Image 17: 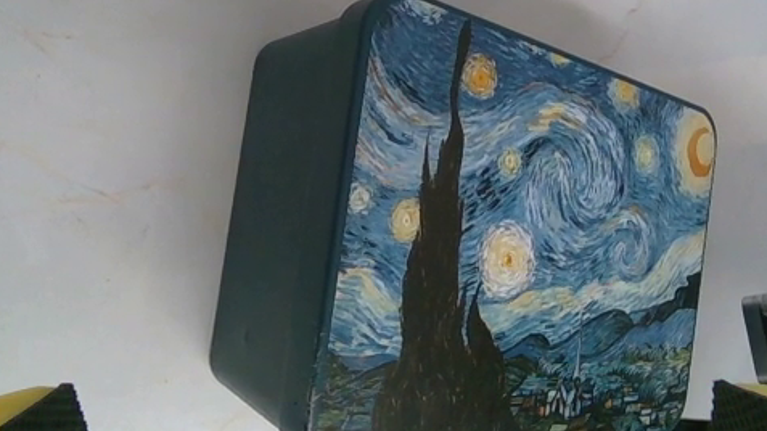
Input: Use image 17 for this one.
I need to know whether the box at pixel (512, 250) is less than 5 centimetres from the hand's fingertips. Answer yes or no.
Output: no
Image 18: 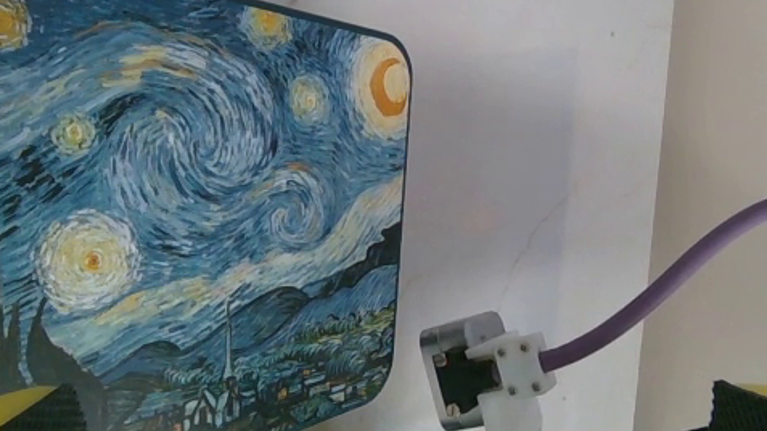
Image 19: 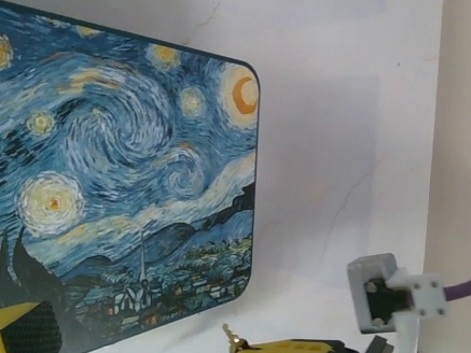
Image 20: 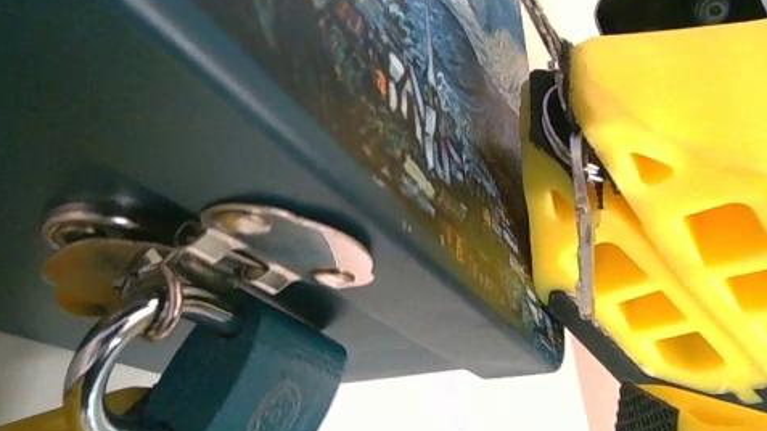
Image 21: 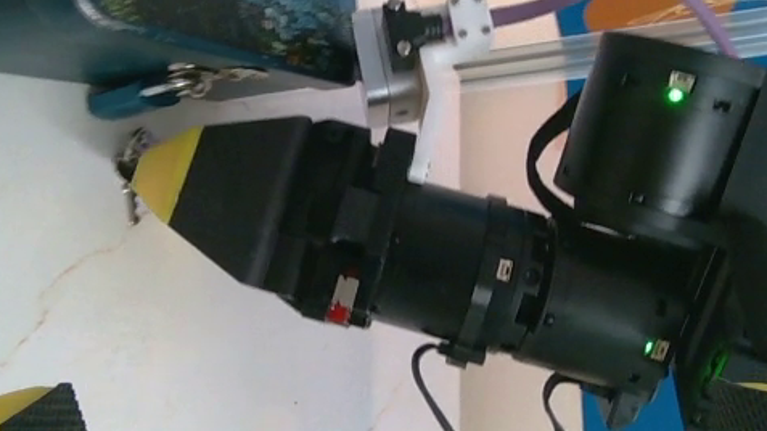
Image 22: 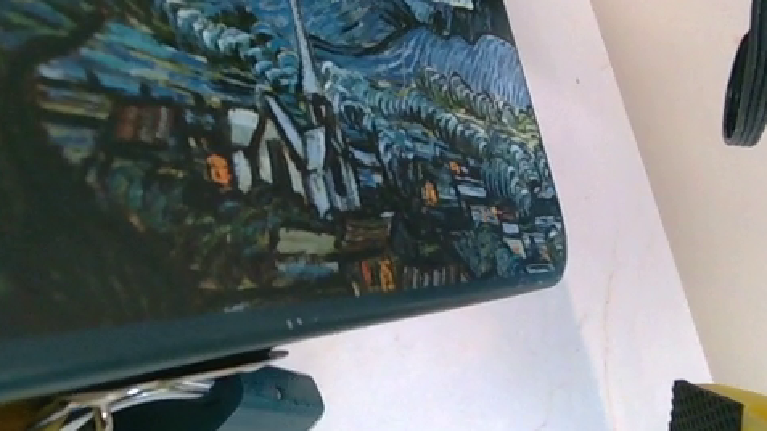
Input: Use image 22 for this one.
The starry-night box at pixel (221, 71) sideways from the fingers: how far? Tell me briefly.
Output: Maybe 1.7 centimetres left.
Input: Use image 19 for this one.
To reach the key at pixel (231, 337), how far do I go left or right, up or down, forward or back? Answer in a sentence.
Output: The move is 2.3 centimetres left, 18.7 centimetres down and 15.8 centimetres forward.
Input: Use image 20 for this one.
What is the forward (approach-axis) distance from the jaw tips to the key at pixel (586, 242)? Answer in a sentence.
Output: That'd be 1.3 centimetres.
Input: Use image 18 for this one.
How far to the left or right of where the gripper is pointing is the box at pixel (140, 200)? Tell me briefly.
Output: Estimate: 6.1 centimetres left.
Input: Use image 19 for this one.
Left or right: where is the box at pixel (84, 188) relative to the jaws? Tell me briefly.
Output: My answer: left.
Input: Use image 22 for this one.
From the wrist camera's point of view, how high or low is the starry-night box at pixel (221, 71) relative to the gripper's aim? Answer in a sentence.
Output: Nudge it 5.5 centimetres up.
